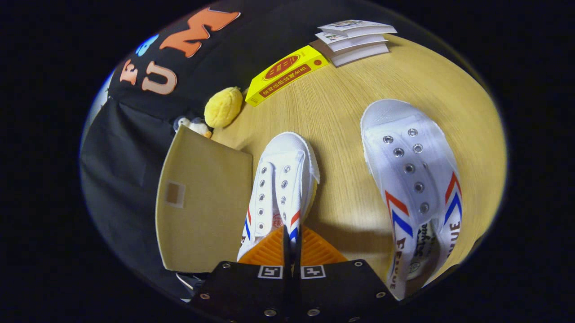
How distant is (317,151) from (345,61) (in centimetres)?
26.4

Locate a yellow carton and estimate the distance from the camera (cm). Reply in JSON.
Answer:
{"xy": [285, 74], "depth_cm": 31.3}

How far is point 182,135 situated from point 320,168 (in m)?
0.228

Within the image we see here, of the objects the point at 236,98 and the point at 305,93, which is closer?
the point at 305,93

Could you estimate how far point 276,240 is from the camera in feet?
0.363

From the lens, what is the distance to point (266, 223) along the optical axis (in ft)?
0.470

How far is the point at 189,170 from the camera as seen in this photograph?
0.603 feet

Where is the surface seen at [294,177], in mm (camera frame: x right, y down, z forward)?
(2, 11, 147)

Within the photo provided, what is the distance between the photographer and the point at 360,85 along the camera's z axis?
201 millimetres

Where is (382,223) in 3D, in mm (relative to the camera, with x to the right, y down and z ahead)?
(96, 68, 125)

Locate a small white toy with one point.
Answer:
(192,126)

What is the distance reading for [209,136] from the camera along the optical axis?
0.620 m

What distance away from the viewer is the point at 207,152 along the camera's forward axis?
222mm

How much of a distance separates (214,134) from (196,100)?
1.279 ft

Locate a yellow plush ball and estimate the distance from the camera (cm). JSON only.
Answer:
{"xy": [223, 106], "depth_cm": 41.6}

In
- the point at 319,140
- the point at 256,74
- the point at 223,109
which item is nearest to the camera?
the point at 319,140

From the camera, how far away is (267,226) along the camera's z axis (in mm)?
141

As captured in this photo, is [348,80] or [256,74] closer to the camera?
[348,80]

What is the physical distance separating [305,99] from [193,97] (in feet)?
2.692

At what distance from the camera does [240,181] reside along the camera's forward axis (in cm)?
26.0
